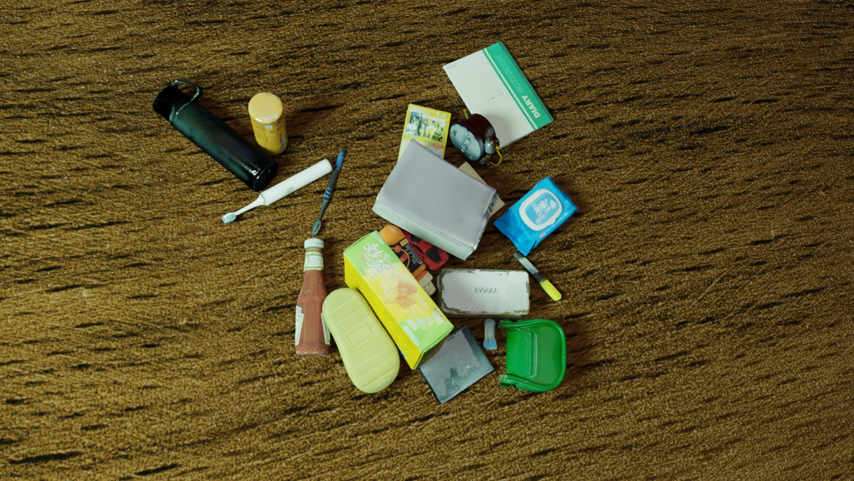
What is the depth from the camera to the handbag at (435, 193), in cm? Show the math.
Opposite edges: (389, 174), (484, 230)
True span parallel to the image plane ≈ 20.1 cm
Apparent span = √((484 - 389)² + (230 - 174)²) = 110 px
Focal length ≈ 610 px
Depth = focal length × true span / apparent span = 610 × 20.1 / 110 = 111.5 cm
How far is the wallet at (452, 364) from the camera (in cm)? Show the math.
Opposite edges: (426, 381), (480, 346)
True span parallel to the image plane ≈ 11.5 cm
Apparent span = √((480 - 426)² + (381 - 346)²) = 64 px
Depth = focal length × true span / apparent span = 610 × 11.5 / 64 = 109.6 cm
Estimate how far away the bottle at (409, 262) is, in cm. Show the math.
Opposite edges: (384, 227), (436, 291)
True span parallel to the image plane ≈ 15.0 cm
Apparent span = √((436 - 384)² + (291 - 227)²) = 82 px
Depth = focal length × true span / apparent span = 610 × 15.0 / 82 = 111.6 cm
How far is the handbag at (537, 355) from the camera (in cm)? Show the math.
Opposite edges: (534, 318), (534, 391)
True span parallel to the image plane ≈ 13.1 cm
Apparent span = 391 - 318 = 73 px
Depth = focal length × true span / apparent span = 610 × 13.1 / 73 = 109.5 cm
